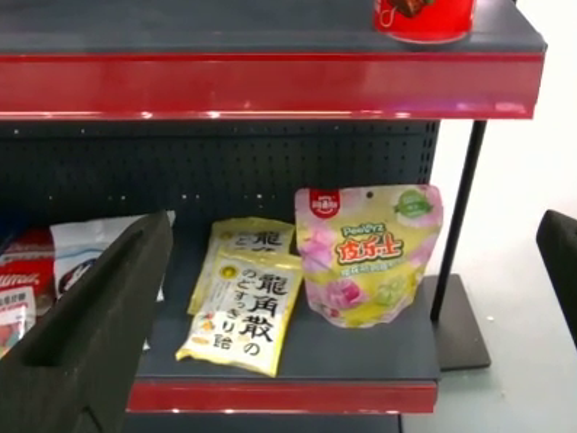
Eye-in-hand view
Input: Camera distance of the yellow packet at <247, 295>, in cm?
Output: 66.9 cm
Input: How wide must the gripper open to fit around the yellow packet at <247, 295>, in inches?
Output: 4.6 in
